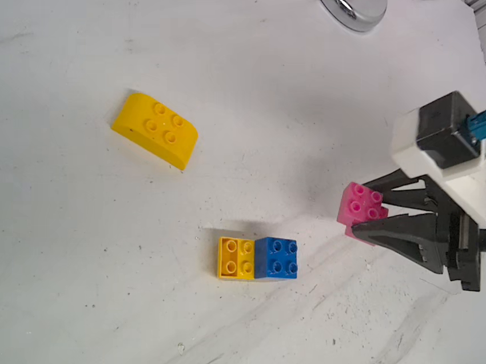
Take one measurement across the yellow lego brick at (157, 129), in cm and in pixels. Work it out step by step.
True span ≈ 3.6 cm
Endpoints: (146, 149), (170, 109)
Span in the image = √((170 − 146)² + (149 − 109)²) = 47 px
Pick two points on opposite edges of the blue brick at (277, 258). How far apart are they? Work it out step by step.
True span ≈ 3.7 cm
Endpoints: (255, 258), (297, 258)
Span in the image = 297 − 255 = 42 px
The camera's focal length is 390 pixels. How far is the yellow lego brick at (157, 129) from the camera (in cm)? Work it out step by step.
Depth = focal length × true span ÷ span in the image = 390 × 3.6 ÷ 47 = 29.9 cm
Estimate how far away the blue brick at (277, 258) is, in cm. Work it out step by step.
Depth = focal length × true span ÷ span in the image = 390 × 3.7 ÷ 42 = 34.4 cm
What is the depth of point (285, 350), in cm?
35.2
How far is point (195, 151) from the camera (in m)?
0.340
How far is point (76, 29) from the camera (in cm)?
29.8
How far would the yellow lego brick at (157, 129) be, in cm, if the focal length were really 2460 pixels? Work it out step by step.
Depth = focal length × true span ÷ span in the image = 2460 × 3.6 ÷ 47 = 188.4 cm
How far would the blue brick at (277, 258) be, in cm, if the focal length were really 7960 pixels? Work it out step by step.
Depth = focal length × true span ÷ span in the image = 7960 × 3.7 ÷ 42 = 701.2 cm
